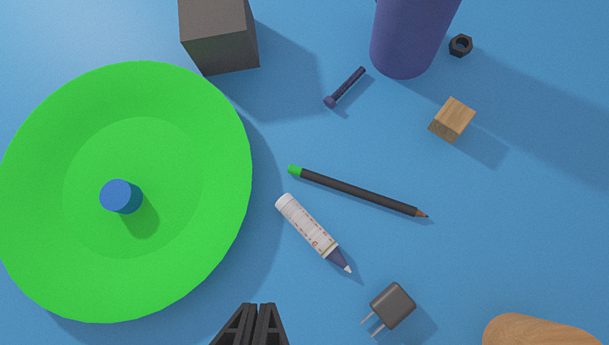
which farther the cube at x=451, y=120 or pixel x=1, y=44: Pixel x=1, y=44
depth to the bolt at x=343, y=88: 34.4 cm
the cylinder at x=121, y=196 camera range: 31.7 cm
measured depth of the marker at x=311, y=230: 30.3 cm
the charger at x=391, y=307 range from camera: 28.3 cm
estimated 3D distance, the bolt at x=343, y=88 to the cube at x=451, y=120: 10.3 cm
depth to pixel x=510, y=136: 32.9 cm
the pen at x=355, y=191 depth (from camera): 31.8 cm
